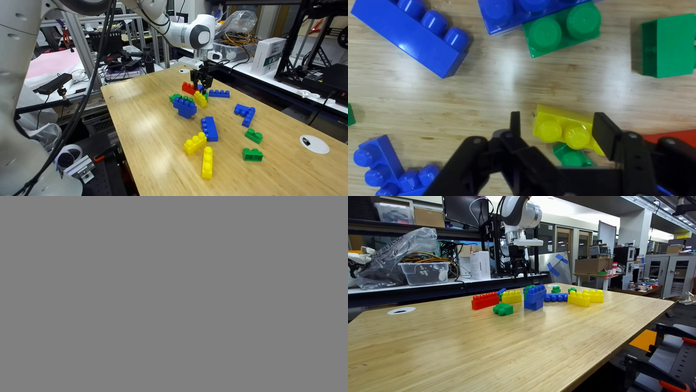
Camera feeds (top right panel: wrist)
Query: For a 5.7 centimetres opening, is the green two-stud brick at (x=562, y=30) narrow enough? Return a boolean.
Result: true
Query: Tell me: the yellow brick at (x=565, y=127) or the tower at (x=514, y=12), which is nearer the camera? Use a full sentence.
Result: Looking at the yellow brick at (x=565, y=127) and the tower at (x=514, y=12), the camera sits closer to the tower.
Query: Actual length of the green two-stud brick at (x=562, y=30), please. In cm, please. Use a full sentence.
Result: The real-world length of the green two-stud brick at (x=562, y=30) comes to approximately 5.8 centimetres.
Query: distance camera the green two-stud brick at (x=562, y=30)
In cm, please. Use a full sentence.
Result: The camera depth at the green two-stud brick at (x=562, y=30) is 16.4 centimetres.
